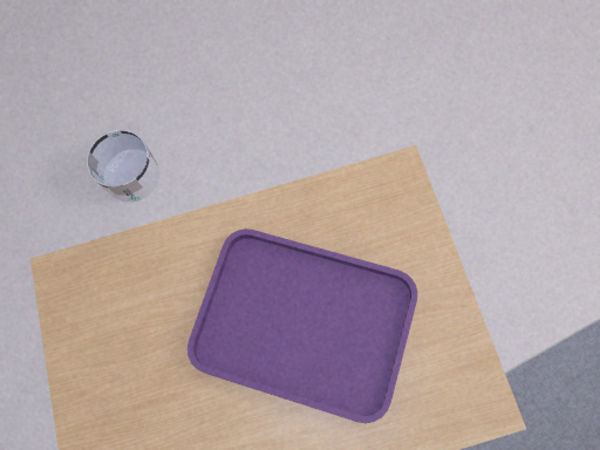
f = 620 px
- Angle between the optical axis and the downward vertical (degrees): 19 deg
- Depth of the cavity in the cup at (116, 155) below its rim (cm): 5.2 cm
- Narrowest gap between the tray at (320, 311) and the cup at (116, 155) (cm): 12.9 cm
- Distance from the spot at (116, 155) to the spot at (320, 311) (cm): 35.1 cm
